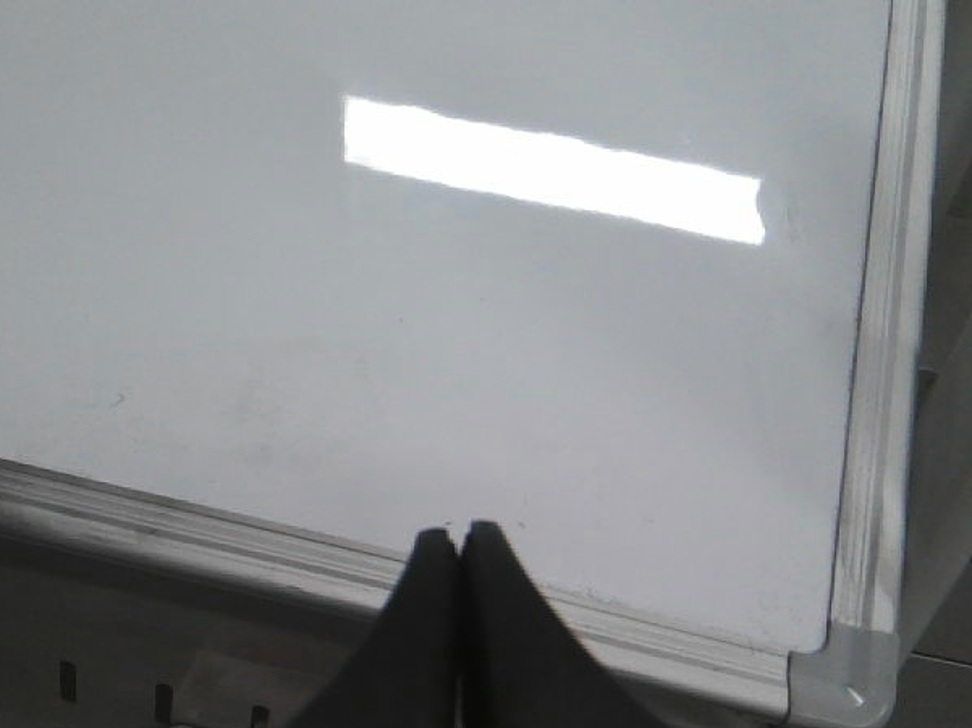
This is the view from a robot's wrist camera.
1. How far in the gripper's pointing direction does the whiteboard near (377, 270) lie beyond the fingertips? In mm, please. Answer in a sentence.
Counting only the direction the gripper points, the whiteboard is ahead of the jaw tips by 152 millimeters.
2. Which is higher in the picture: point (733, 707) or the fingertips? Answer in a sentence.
The fingertips are higher in the picture.
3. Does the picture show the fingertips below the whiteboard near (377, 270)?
Yes.
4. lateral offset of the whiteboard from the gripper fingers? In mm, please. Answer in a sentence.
The arm's lateral step to align the jaws with the whiteboard is 25 millimeters left.
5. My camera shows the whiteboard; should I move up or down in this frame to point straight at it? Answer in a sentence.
To face the whiteboard head-on, the arm should shift in its camera frame up.
